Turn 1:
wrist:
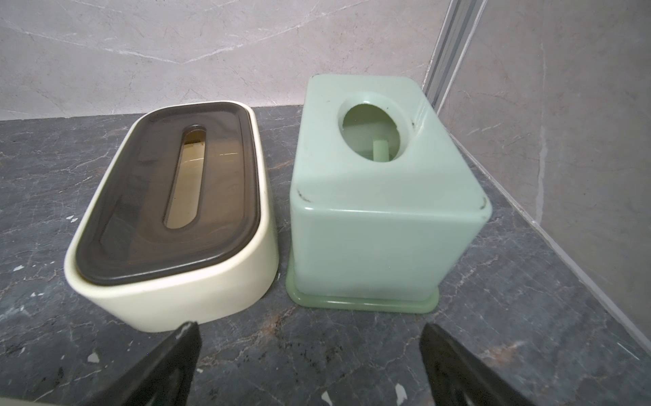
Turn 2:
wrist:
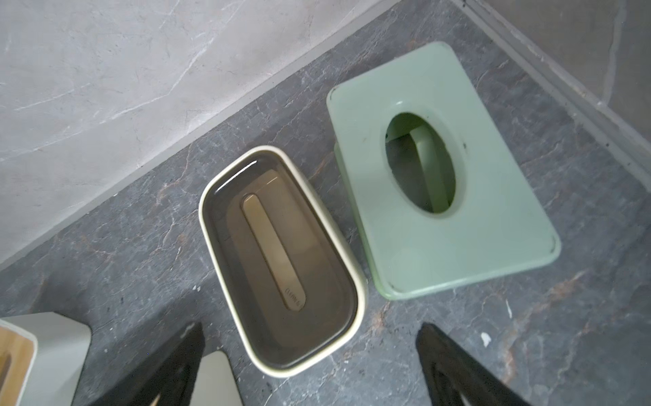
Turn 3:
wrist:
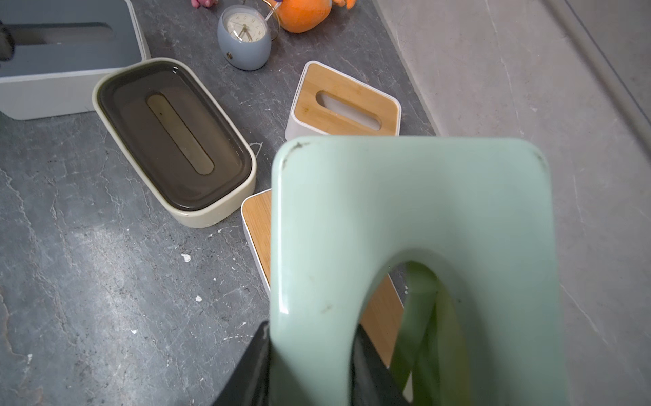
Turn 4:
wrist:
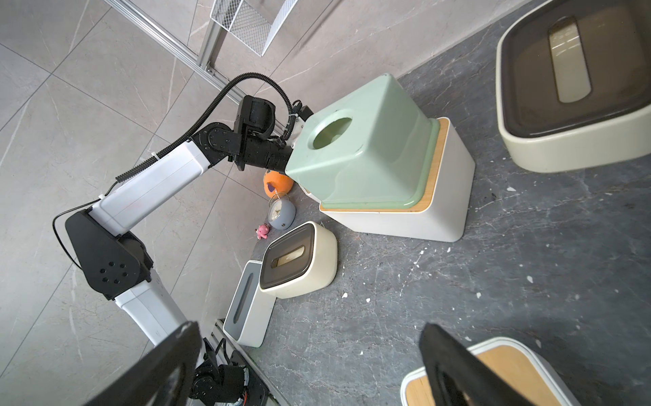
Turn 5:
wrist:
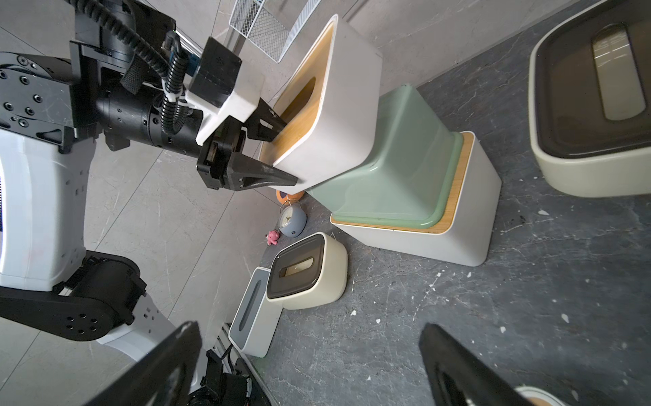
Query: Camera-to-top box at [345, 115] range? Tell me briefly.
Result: About 19.4cm.
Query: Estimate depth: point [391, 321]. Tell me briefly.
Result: Roughly 33.6cm.
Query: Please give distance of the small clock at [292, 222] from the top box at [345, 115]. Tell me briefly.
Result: Straight line: 48.0cm.
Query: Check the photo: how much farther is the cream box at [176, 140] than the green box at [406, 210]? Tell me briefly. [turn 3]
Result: 18.9cm behind.
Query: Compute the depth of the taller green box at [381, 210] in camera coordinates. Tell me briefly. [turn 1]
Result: 11.5cm, roughly.
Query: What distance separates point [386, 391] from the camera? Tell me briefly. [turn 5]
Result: Point [386, 391] sits about 29.8cm away.
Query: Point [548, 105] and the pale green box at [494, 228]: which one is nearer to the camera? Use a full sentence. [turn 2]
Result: It looks like the pale green box at [494, 228] is nearer.
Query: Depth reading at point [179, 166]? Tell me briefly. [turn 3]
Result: Roughly 26.4cm.
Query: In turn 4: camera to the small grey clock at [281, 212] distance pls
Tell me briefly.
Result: It's 66.0cm away.
